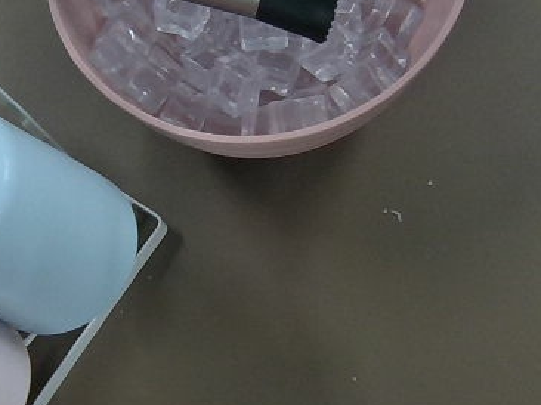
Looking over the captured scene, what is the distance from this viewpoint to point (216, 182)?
392 mm

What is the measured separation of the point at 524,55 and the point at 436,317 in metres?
0.160

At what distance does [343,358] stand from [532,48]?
0.684 ft

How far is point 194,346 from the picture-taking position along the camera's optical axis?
365mm

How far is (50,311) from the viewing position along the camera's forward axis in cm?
27.1

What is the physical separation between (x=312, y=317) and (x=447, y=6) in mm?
168

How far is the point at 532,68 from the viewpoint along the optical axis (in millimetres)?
398

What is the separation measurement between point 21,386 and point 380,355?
17.8cm

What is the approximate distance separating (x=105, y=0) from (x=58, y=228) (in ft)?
0.538

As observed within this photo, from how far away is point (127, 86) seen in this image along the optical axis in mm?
342

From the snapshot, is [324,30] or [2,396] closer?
[2,396]

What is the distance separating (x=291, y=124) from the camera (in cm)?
33.0

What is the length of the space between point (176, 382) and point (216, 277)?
60 millimetres

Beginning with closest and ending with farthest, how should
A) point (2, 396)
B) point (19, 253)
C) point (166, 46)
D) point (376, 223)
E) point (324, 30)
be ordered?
point (19, 253) → point (2, 396) → point (324, 30) → point (166, 46) → point (376, 223)

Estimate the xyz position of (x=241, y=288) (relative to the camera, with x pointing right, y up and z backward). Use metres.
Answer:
(-0.016, -0.047, -0.373)

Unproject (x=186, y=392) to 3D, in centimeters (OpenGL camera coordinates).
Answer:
(-4.4, -10.1, -35.9)

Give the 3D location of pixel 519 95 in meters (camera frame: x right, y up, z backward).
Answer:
(0.140, 0.060, -0.394)

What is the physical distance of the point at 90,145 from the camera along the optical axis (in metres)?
0.405

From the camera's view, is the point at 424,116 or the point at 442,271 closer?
the point at 442,271

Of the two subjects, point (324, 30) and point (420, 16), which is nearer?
point (324, 30)

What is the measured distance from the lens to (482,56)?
15.84 inches

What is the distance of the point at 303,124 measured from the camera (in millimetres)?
330

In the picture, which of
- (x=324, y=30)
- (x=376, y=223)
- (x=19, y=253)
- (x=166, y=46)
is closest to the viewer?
(x=19, y=253)
